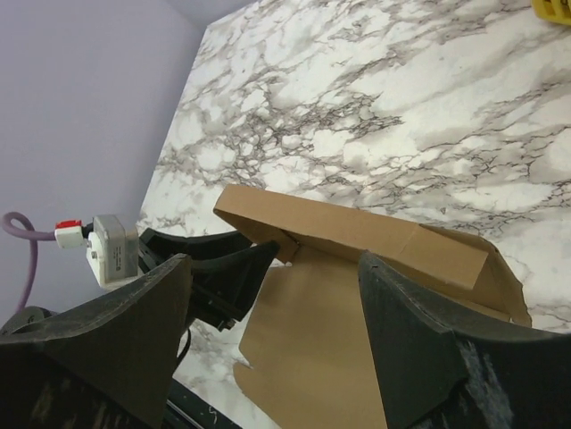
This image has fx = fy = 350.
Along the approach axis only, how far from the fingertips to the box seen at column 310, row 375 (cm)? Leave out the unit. 2.5
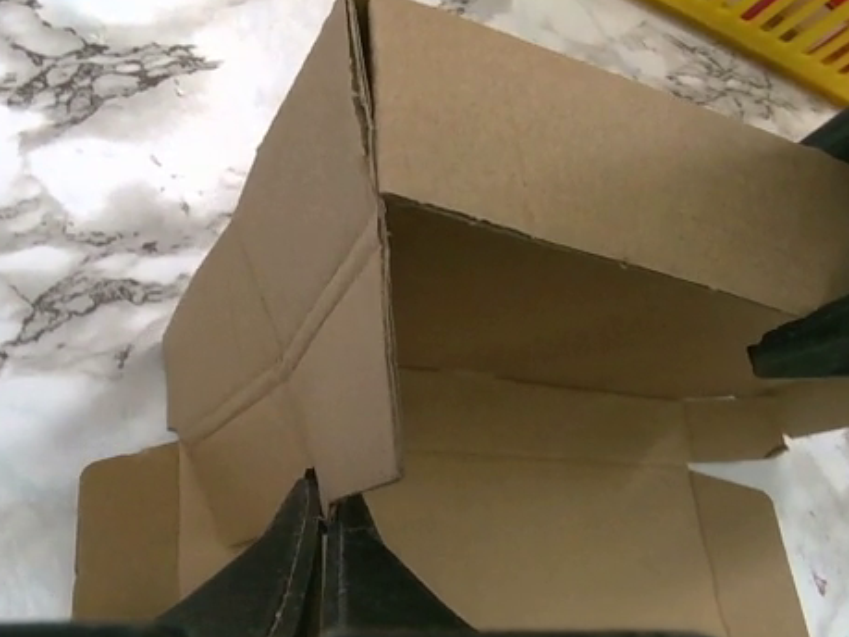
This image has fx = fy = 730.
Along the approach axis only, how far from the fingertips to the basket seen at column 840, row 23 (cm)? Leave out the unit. 31.0
